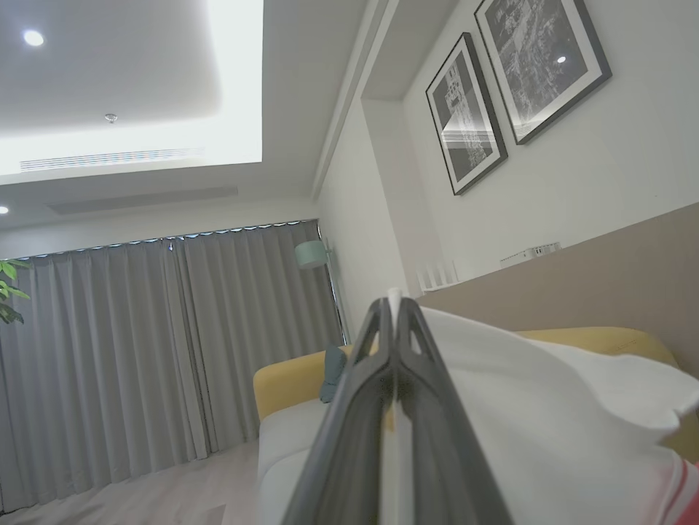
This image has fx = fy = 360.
Q1. What distance is the surface at [250, 453] from the camera at? Round it.
A1. Roughly 3.0m from the viewpoint.

Q2. Determine the additional camera distance of the surface at [64, 326] over the surface at [349, 105]. Round it.
A2. The surface at [64, 326] is farther by 0.8m.

Q3. How far back from the lens is the surface at [264, 424]? Round it.
A3. Around 2.3m.

Q4. How distant is the surface at [289, 304] from the surface at [349, 105]? Round it.
A4. approx 2.1m

Q5. distance from the surface at [250, 453] to the surface at [45, 488]? Round it.
A5. roughly 1.7m

